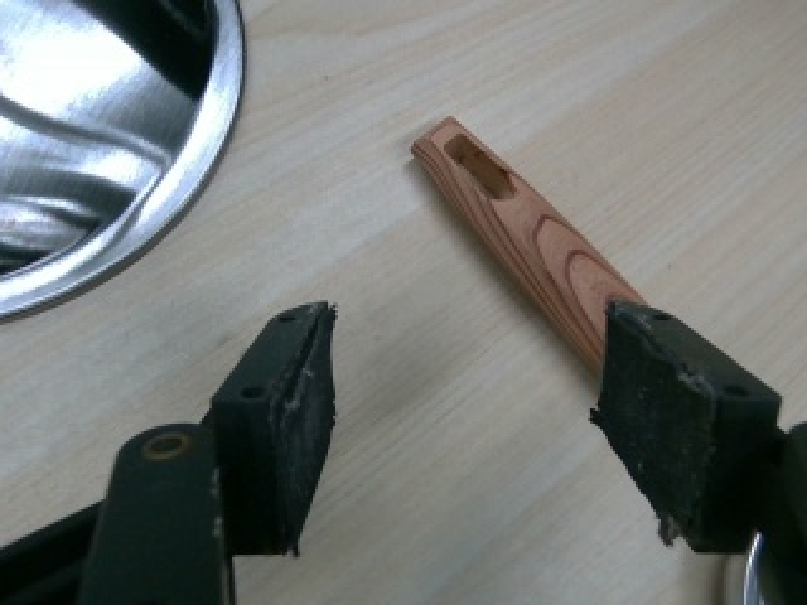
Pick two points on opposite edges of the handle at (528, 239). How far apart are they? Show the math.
Physical span ≈ 2.1 cm
Endpoints: (501, 263), (559, 214)
Span in pixels = √((559 − 501)² + (263 − 214)²) = 76 px
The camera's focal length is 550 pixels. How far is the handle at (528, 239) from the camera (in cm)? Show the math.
Distance = focal length × physical span ÷ span in pixels = 550 × 2.1 ÷ 76 = 15.2 cm
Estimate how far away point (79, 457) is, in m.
0.126
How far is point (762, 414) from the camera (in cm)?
6.5
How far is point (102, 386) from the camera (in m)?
0.130
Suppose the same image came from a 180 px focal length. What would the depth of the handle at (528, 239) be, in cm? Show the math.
Distance = focal length × physical span ÷ span in pixels = 180 × 2.1 ÷ 76 = 5.0 cm
